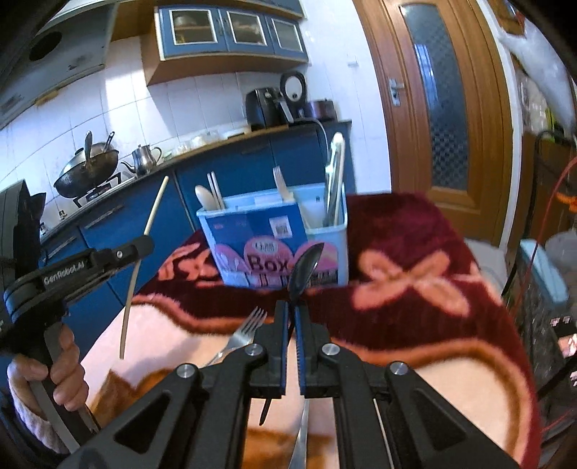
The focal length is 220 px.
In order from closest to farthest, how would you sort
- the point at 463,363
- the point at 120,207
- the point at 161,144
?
the point at 463,363, the point at 120,207, the point at 161,144

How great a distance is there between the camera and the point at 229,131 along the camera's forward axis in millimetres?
1027

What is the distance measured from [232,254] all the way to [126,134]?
1.12m

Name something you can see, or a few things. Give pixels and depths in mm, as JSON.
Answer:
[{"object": "blanket", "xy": [414, 288], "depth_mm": 227}, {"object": "dark spoon", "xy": [305, 269], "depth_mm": 115}]

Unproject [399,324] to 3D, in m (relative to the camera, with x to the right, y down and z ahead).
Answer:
(0.111, 0.075, 0.195)

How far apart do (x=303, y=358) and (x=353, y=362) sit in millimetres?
19

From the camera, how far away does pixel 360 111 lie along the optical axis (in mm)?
1245

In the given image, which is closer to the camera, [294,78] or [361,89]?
[361,89]

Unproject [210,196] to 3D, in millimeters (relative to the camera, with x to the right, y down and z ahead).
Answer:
(-114, -79, 300)

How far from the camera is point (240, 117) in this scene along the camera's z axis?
1280 millimetres

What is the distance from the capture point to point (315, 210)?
0.946 feet

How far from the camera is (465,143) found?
881 mm

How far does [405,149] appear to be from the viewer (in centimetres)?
117.3

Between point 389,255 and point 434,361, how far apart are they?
0.18m

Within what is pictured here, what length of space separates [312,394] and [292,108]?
1568 mm

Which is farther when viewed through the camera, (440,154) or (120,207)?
(440,154)

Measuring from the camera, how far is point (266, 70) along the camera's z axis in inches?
48.40

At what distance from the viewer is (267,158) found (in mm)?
934
